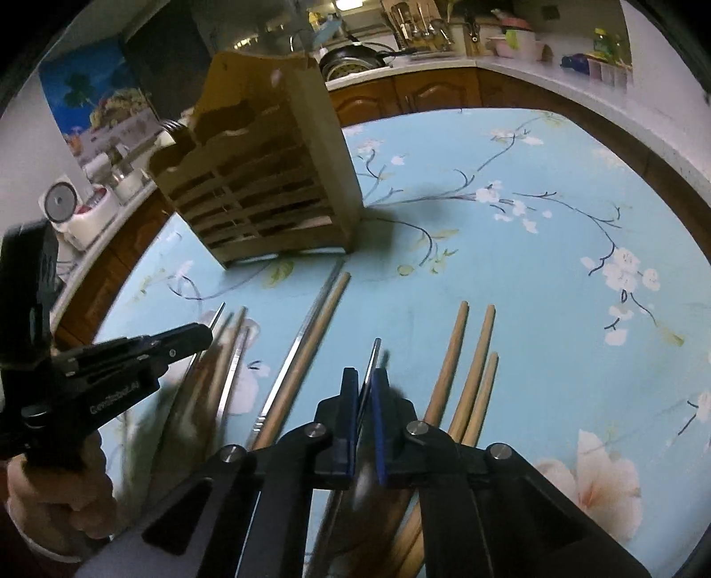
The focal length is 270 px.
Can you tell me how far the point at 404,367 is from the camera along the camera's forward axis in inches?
5.33

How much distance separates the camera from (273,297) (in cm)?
19.7

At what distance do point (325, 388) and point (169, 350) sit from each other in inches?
3.70

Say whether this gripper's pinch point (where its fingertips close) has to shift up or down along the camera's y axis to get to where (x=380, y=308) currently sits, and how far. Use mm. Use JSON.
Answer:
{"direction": "up", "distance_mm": 34}

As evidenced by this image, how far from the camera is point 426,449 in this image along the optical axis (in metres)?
0.066

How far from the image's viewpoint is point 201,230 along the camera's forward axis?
0.208m

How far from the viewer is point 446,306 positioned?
0.149 m

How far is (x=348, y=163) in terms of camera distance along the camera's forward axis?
0.192 meters

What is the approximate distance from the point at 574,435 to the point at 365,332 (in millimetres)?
125

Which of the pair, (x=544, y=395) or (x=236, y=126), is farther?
(x=236, y=126)

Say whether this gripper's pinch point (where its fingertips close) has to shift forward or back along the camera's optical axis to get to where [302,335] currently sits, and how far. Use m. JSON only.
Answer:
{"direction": "forward", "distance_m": 0.037}

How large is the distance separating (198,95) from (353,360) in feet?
7.418

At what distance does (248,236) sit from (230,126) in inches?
3.63

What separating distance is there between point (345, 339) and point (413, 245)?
0.082 meters

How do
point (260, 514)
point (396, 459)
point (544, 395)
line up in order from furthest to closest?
1. point (544, 395)
2. point (396, 459)
3. point (260, 514)

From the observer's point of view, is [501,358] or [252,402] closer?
[501,358]

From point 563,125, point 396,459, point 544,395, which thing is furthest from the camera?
point 563,125

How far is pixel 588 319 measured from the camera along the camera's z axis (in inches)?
4.48

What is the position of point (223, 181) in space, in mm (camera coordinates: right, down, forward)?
(-98, -88, 164)

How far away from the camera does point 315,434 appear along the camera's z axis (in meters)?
0.071

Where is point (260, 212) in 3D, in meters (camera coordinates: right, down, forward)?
(-0.075, -0.068, 0.185)

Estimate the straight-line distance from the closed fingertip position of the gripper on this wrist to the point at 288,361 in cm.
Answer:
5.3

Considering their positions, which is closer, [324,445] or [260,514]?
[260,514]

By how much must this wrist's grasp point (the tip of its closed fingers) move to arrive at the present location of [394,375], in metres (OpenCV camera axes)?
(0.016, -0.001, 0.005)

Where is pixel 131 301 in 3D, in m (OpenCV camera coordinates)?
(-0.335, -0.005, 0.295)

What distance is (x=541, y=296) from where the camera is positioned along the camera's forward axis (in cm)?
13.2

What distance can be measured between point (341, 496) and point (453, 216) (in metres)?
0.196
